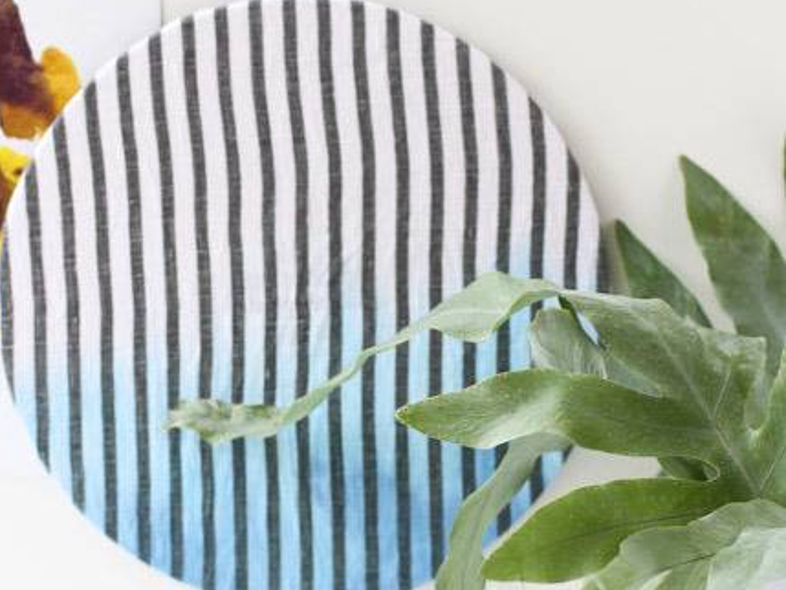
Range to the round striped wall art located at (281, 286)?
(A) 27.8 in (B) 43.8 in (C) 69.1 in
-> (B) 43.8 in
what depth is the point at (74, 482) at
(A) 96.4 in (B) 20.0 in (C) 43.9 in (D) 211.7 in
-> (C) 43.9 in
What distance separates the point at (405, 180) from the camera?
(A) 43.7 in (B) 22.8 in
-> (A) 43.7 in
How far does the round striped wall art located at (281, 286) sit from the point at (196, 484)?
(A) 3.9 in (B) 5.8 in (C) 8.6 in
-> (A) 3.9 in
